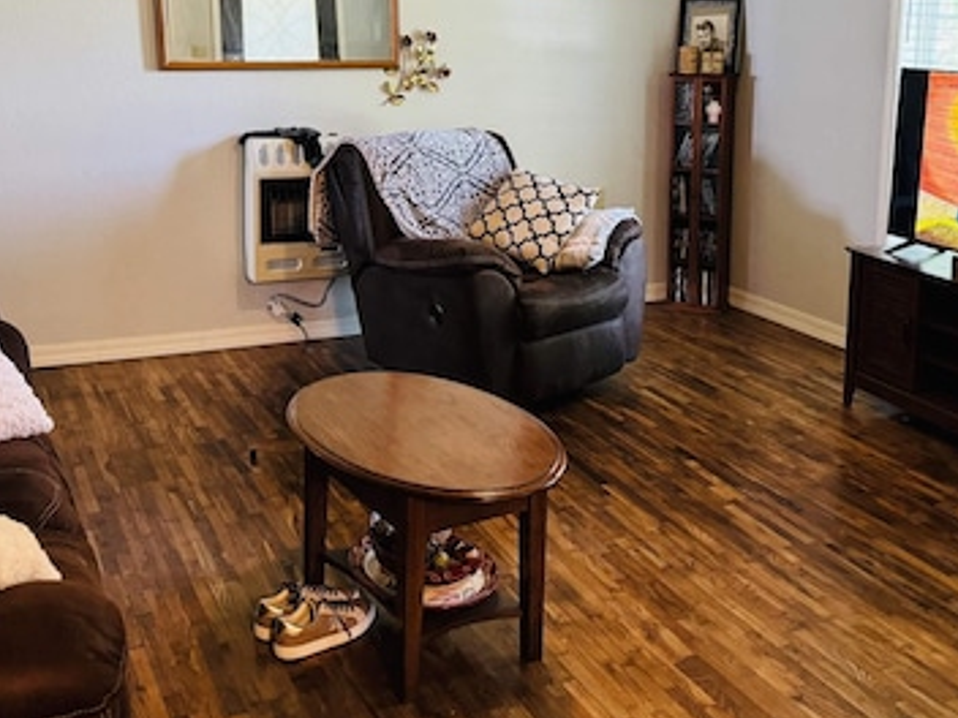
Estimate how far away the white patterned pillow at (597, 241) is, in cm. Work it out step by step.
Edges: (620, 207), (566, 270)
Actual size ≈ 31.2 cm
Apparent size = √((620 − 566)² + (270 − 207)²) = 83 px
Focal length ≈ 1170 px
Depth = focal length × actual size ÷ apparent size = 1170 × 31.2 ÷ 83 = 439.8 cm
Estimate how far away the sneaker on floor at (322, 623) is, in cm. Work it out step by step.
Edges: (268, 644), (373, 604)
Actual size ≈ 25.0 cm
Apparent size = √((373 − 268)² + (644 − 604)²) = 112 px
Depth = focal length × actual size ÷ apparent size = 1170 × 25.0 ÷ 112 = 261.2 cm
